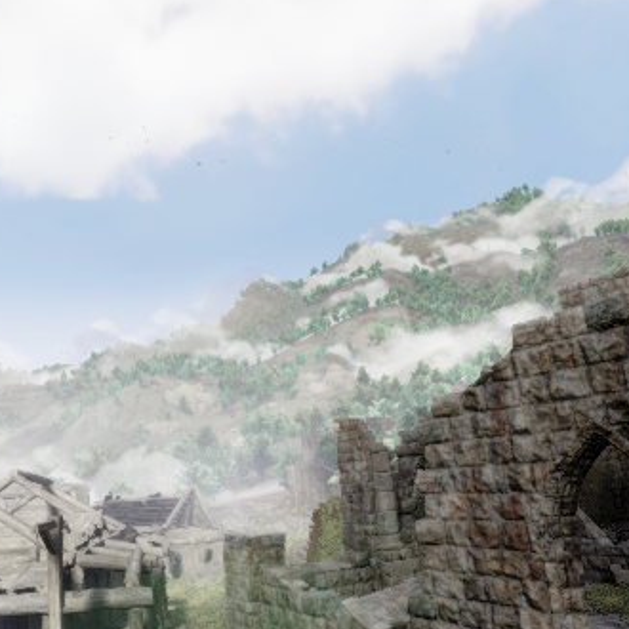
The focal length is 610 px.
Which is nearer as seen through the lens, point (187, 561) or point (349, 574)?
point (349, 574)

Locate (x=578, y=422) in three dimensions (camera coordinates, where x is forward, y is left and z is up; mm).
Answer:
(10135, -3977, -1798)

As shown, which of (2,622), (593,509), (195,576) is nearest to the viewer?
(2,622)

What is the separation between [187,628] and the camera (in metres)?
20.3

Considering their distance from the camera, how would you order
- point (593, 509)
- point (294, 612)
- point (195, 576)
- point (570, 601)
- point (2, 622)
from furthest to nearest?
point (195, 576)
point (593, 509)
point (2, 622)
point (294, 612)
point (570, 601)

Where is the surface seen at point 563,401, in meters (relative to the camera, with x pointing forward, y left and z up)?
(10.36, -3.82, -1.50)

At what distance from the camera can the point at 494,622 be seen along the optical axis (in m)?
10.6

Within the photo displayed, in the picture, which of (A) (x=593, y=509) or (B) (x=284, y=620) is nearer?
(B) (x=284, y=620)

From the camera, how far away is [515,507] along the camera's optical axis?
420 inches

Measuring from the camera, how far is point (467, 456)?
11.5 meters

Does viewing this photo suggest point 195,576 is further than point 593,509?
Yes

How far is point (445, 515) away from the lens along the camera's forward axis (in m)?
11.7

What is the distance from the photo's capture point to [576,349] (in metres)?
10.3

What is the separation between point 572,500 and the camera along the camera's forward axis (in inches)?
405

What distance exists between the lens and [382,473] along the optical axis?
19.5m

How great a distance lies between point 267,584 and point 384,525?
4.88 metres

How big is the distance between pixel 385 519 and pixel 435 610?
25.0 feet

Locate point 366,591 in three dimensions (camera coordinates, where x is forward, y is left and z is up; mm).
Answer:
(18429, -1526, -8710)

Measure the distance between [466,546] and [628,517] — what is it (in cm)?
1940

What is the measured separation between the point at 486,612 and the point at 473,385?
399 cm

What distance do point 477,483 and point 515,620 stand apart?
2323 millimetres

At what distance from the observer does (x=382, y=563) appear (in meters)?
18.6

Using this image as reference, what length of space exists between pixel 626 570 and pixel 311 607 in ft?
32.1
